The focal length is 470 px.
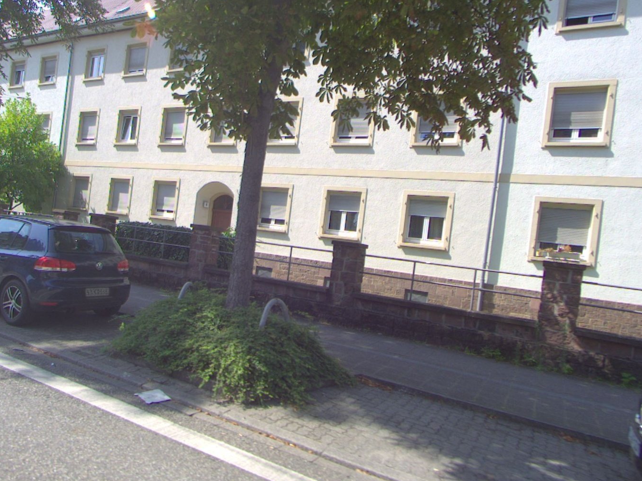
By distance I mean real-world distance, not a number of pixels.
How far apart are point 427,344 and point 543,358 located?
5.68 feet

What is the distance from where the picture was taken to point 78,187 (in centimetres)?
2170

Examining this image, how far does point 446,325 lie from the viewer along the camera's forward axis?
832 centimetres

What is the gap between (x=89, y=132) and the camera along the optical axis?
2165 centimetres

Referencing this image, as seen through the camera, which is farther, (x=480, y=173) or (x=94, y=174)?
(x=94, y=174)

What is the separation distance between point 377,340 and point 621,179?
8.68m

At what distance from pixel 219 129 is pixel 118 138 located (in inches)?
669

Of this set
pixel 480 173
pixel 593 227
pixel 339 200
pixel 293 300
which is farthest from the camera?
pixel 339 200

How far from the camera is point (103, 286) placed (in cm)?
658

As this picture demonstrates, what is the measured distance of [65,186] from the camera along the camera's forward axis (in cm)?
2190

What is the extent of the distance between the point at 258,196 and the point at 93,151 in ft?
61.7

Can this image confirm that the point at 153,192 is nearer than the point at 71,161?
Yes

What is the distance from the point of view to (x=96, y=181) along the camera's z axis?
2099 cm

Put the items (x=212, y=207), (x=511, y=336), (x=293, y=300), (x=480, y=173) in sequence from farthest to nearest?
(x=212, y=207) → (x=480, y=173) → (x=293, y=300) → (x=511, y=336)

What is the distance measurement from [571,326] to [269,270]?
1101 centimetres

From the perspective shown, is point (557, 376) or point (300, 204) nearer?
point (557, 376)

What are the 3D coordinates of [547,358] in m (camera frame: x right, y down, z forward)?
(3.47, 1.75, 7.62)

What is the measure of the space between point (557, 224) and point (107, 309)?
11.6m

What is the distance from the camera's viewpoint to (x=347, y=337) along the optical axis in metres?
8.03

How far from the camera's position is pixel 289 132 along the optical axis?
19.5 feet

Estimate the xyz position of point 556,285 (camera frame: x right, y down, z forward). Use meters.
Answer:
(3.64, 0.68, 7.72)

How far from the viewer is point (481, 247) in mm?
13961

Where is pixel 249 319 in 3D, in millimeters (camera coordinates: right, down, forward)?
(-814, 854, 5218)
